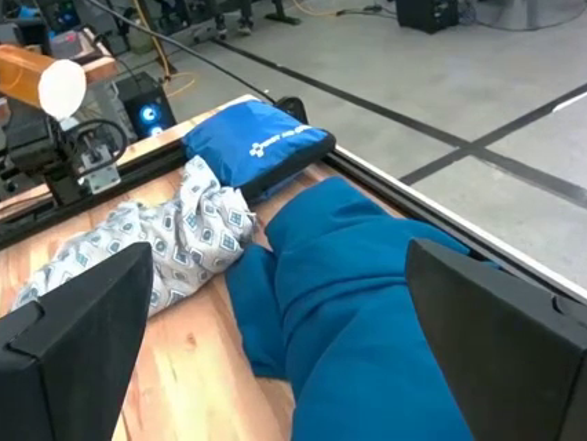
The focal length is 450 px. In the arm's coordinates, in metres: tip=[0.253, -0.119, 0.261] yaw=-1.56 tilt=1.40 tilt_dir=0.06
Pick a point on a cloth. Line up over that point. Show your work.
Cloth: pixel (321, 298)
Going straight down, the gripper lands: below the picture
Error right in the picture ≈ -0.008 m
Error up in the picture ≈ 0.182 m
Picture right, in the arm's axes = (cos(yaw), sin(yaw)) = (cos(-1.56), sin(-1.56)) = (0.011, -1.000)
Picture up, in the arm's axes = (-sin(yaw), cos(yaw)) = (1.000, 0.011)
Move = error right · picture right + error up · picture up = -0.008 · (0.011, -1.000) + 0.182 · (1.000, 0.011) = (0.182, 0.010) m
Target = tip + move = (0.253, -0.119) + (0.182, 0.010) = (0.435, -0.109) m
Length of the move = √(0.182² + 0.010²) = 0.182 m
Lined up before the move (within 0.02 m)? 0.182 ≥ 0.02, so no
